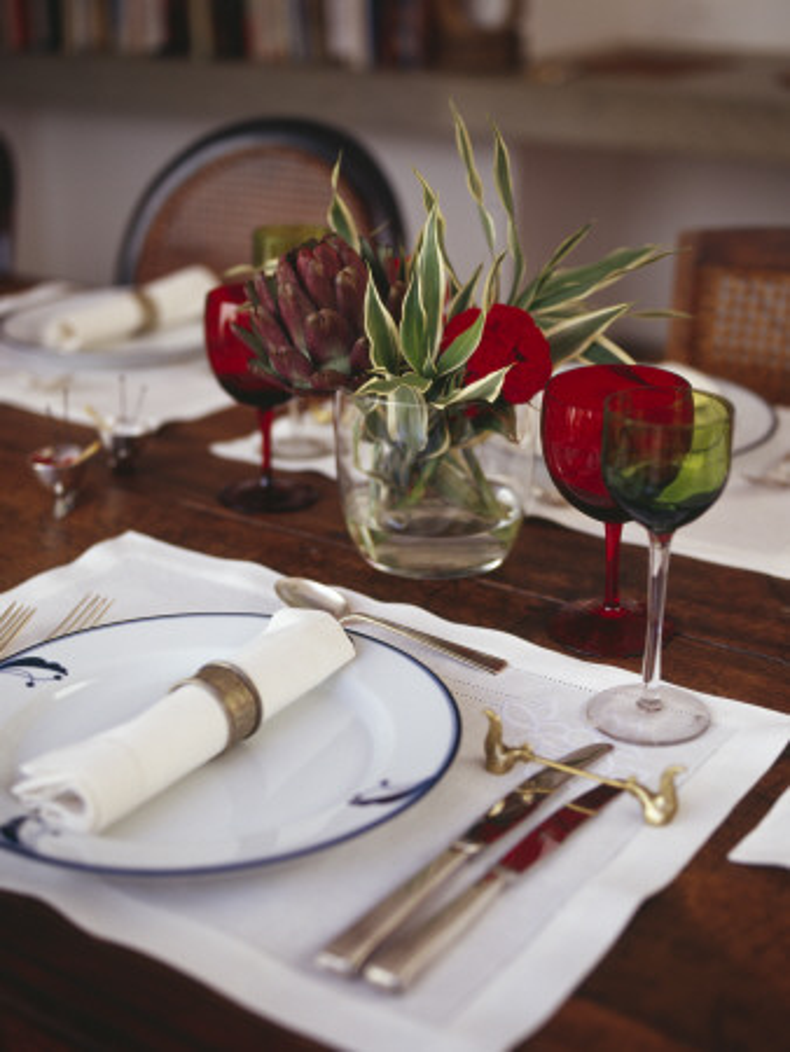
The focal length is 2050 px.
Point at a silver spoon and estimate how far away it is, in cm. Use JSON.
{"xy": [344, 613], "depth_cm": 121.5}
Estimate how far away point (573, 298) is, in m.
1.257
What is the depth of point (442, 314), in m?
1.200
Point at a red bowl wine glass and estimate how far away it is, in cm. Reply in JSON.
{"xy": [594, 499], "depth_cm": 116.9}
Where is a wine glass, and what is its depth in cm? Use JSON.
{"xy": [662, 496], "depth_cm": 105.4}
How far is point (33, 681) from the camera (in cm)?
109.5
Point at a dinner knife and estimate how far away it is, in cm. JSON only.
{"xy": [447, 866], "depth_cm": 96.2}
